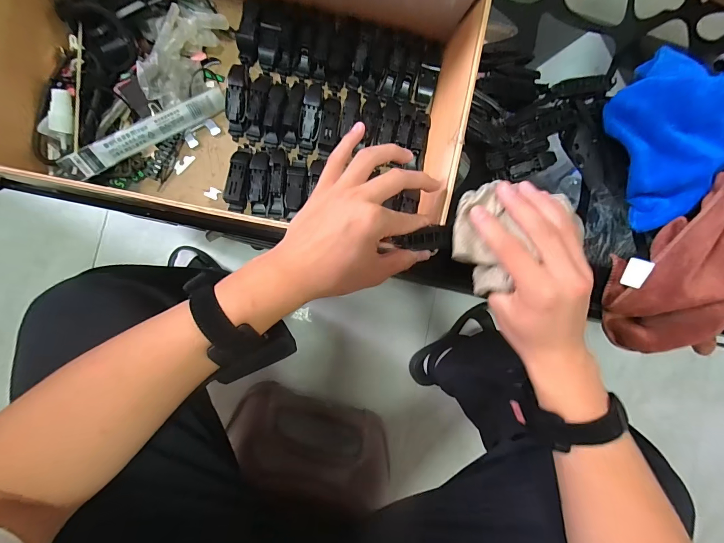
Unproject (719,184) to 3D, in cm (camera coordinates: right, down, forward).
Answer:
(39.3, -9.6, 36.5)

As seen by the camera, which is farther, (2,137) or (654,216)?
(654,216)

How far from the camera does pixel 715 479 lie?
1.053 meters

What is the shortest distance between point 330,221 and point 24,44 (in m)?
0.349

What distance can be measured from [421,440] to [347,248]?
29.81 inches

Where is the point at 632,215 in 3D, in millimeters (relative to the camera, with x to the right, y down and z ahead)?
(342, -71, 419)

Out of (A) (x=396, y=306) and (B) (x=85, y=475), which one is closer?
(B) (x=85, y=475)

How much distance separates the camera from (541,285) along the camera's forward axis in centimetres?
24.0

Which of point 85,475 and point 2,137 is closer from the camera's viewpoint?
point 85,475

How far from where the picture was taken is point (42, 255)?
2.405 ft

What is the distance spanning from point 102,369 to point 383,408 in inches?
27.83

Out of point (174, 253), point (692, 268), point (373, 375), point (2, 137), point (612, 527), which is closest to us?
point (612, 527)

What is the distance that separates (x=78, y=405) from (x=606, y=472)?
39.1cm

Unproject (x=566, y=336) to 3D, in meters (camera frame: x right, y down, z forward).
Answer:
(0.161, 0.051, 0.261)

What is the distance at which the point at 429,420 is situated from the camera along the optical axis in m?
0.849

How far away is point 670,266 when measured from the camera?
0.370 meters

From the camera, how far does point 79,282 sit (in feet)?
0.994

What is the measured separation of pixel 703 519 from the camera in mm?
1093

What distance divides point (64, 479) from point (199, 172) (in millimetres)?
302

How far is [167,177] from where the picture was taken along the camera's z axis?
14.86 inches

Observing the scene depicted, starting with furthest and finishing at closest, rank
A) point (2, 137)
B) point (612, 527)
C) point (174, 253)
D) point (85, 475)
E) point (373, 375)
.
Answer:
point (373, 375) > point (174, 253) > point (2, 137) > point (612, 527) > point (85, 475)

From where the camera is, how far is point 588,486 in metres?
0.274

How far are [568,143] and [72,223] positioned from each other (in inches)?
39.32
